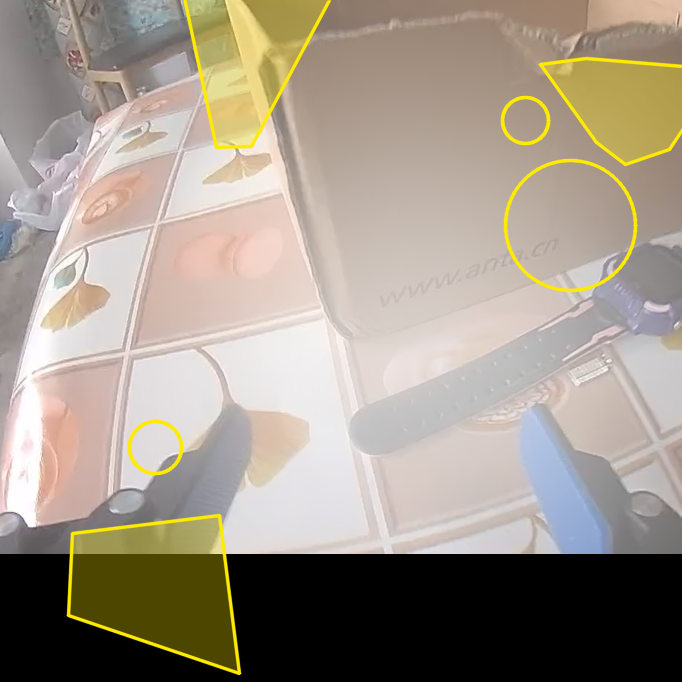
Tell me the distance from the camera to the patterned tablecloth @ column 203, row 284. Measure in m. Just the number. 0.221
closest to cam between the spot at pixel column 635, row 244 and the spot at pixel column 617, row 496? spot at pixel column 617, row 496
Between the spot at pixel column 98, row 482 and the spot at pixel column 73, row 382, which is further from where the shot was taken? spot at pixel column 73, row 382
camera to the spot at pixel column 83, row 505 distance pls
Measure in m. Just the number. 0.141
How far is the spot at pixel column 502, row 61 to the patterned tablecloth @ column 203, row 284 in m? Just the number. 0.170
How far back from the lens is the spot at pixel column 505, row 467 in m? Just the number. 0.132
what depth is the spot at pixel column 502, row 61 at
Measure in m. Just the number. 0.109
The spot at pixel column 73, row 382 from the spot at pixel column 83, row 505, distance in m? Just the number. 0.065
